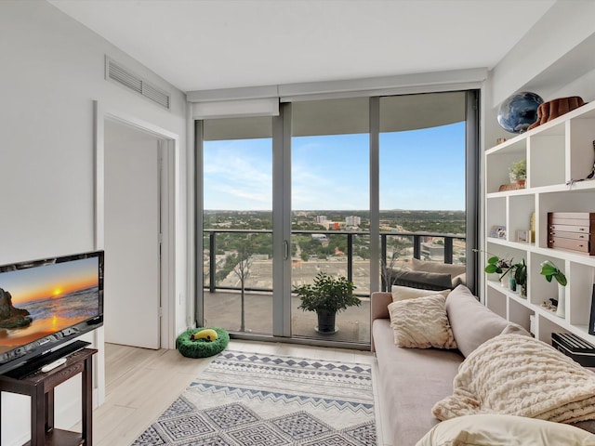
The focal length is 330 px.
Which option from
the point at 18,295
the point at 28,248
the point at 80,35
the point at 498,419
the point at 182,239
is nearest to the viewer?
the point at 498,419

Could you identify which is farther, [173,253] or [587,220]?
[173,253]

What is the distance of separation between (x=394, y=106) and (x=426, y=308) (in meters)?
1.91

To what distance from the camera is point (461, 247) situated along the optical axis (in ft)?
10.3

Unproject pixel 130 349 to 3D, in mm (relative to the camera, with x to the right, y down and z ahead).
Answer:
(-1643, 1249, 3270)

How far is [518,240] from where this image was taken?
7.98 feet

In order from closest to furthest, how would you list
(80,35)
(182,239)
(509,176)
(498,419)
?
(498,419)
(80,35)
(509,176)
(182,239)

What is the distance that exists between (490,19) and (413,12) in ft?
1.72

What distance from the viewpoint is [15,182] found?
1748 mm

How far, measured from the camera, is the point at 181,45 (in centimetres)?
246

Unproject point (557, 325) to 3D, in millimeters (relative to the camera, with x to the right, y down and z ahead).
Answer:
(1615, 639, 2064)

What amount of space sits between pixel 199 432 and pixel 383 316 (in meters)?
1.64

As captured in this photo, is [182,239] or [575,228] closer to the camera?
[575,228]

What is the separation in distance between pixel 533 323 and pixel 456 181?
4.54 feet

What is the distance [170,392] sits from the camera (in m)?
2.48

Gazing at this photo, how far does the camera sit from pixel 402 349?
223 cm

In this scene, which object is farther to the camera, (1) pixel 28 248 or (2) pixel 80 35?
(2) pixel 80 35

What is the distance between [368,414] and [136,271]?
250 centimetres

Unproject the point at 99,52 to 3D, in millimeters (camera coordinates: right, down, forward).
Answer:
(-1387, -1192, 2320)

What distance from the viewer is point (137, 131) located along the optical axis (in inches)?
121

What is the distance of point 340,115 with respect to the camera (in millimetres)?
3299

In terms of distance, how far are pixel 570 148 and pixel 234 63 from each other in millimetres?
2392

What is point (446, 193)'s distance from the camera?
3123 millimetres
